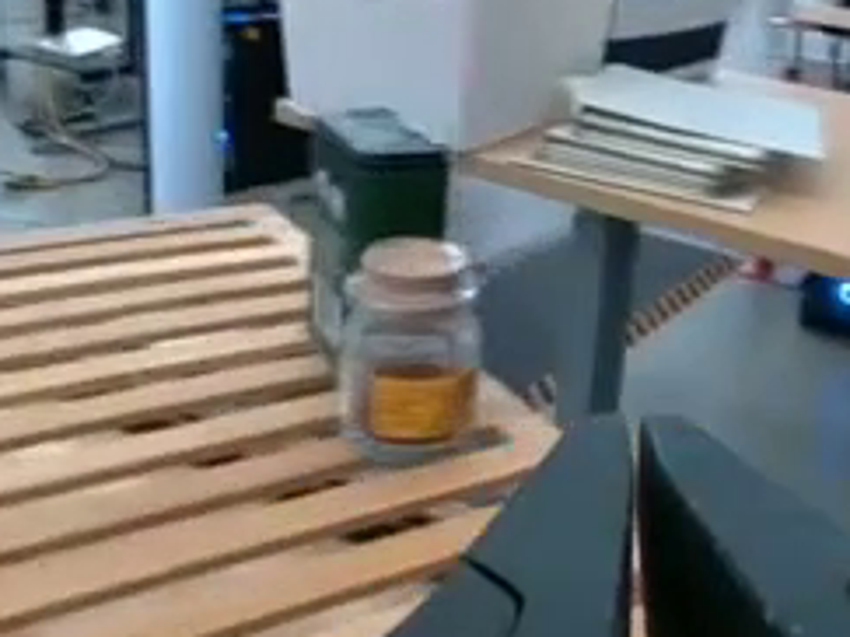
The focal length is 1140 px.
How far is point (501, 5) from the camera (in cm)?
125.1
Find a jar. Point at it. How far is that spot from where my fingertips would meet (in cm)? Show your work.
Where the fingertips would meet: at (645, 463), depth ~ 10.9 cm
Jar: at (414, 285), depth ~ 32.5 cm
Forward = object depth - fingertip depth = 32.5 - 10.9 = 21.6 cm
Right of the fingertips ~ -4.5 cm
Down from the fingertips ~ -1.4 cm
Distance = sqrt(forward**2 + right**2 + down**2) = sqrt(21.6**2 + (-4.5)**2 + (-1.4)**2) = 22.1 cm
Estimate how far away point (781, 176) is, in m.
1.33
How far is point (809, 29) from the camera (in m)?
3.04
